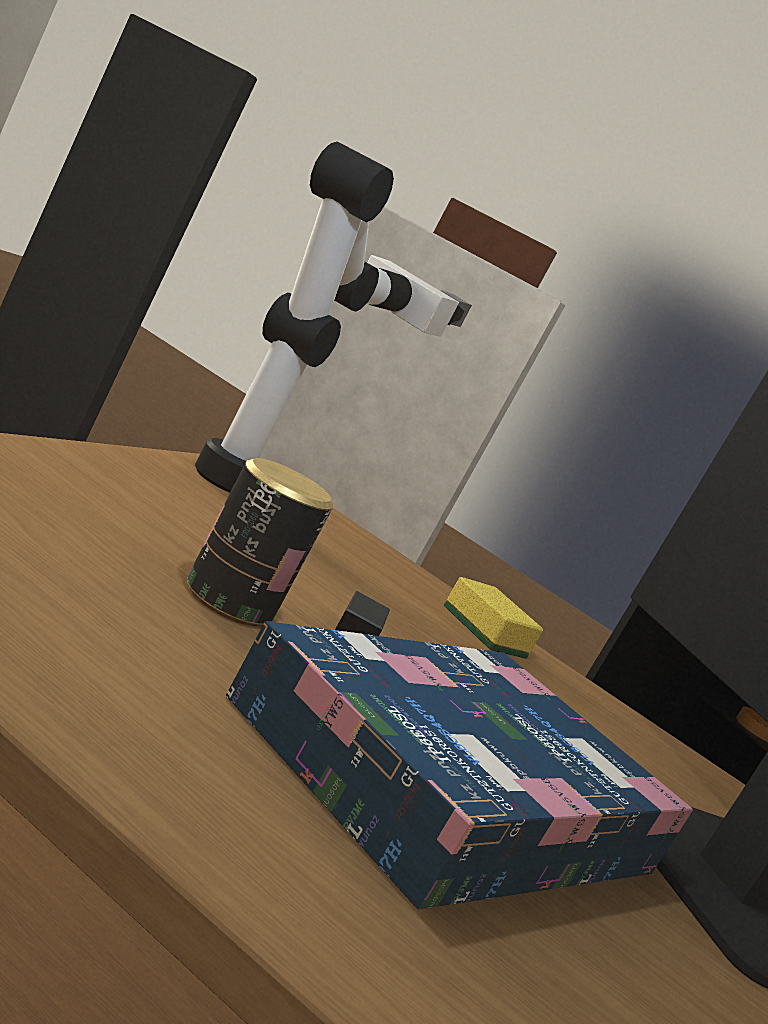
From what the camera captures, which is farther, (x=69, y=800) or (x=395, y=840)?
(x=395, y=840)

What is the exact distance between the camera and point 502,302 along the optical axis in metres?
2.96

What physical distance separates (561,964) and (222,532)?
38.7cm

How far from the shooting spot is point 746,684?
0.92 meters

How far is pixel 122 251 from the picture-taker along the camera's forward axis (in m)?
2.92

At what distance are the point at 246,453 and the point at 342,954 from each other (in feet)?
2.30

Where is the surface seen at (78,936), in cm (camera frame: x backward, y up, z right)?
(-170.4, -63.2, -45.5)

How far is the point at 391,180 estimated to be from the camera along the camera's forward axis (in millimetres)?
1089

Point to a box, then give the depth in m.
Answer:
(453, 765), 0.657 m

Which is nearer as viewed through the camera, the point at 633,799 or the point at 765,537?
the point at 633,799

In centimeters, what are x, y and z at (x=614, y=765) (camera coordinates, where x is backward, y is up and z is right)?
(-80.0, -17.7, 16.1)

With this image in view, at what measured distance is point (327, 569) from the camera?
109.9 centimetres

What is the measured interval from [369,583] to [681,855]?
409mm

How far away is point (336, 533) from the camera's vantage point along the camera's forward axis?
1238mm

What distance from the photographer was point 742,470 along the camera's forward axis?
101.9cm

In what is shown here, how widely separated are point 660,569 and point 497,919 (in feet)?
1.63

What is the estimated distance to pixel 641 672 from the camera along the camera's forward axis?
2.12m

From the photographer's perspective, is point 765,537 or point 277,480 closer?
point 277,480
